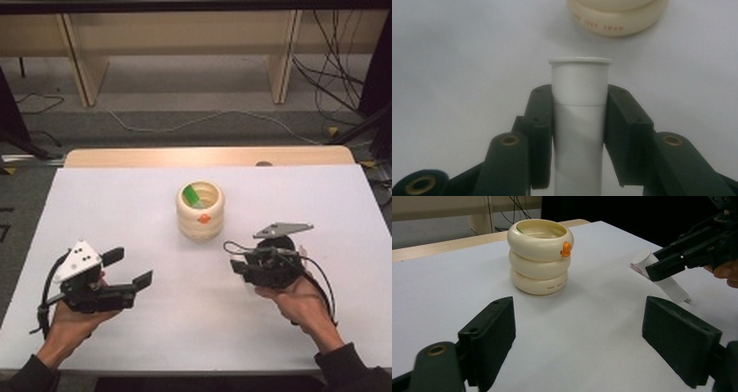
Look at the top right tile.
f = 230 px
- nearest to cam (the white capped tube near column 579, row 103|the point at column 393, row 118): the white capped tube near column 579, row 103
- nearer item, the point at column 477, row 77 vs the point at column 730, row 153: the point at column 730, row 153
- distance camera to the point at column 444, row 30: 27 cm
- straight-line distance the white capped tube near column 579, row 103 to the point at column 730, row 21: 22 cm
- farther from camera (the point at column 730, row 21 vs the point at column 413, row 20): the point at column 413, row 20
